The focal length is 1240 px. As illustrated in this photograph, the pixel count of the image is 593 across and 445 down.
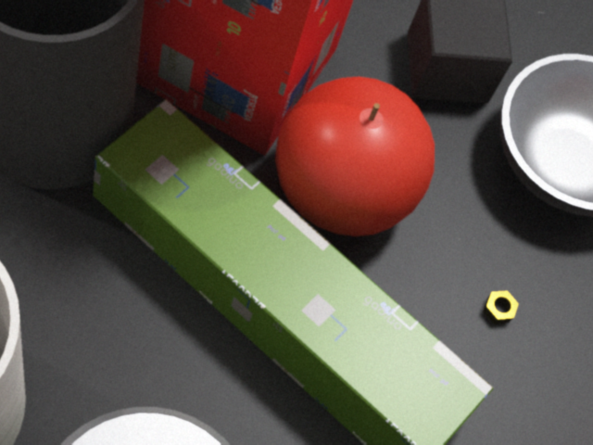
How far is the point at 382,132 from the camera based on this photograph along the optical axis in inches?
20.28

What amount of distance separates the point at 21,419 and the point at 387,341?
15.1 cm

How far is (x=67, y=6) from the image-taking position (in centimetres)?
54.4

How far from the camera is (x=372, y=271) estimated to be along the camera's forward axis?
0.558 meters

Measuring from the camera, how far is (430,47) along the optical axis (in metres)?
0.574

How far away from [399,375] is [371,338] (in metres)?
0.019

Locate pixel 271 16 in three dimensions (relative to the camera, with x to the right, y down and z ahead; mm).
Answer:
(-10, -82, 488)

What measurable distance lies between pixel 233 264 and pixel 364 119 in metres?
0.082

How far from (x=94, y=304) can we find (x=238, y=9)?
0.140 m

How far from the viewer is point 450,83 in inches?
23.31

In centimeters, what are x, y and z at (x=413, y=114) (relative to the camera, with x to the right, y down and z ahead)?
(5.0, -4.6, 52.8)

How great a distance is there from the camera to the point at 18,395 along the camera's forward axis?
0.467 metres

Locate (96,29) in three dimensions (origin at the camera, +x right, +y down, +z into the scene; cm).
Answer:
(-7.4, -7.1, 45.4)

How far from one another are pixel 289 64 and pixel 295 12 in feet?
0.109

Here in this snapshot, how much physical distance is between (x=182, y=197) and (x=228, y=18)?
7.7cm

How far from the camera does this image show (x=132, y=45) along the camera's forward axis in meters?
0.488

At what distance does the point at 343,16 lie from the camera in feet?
1.868

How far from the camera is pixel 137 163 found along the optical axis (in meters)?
0.519
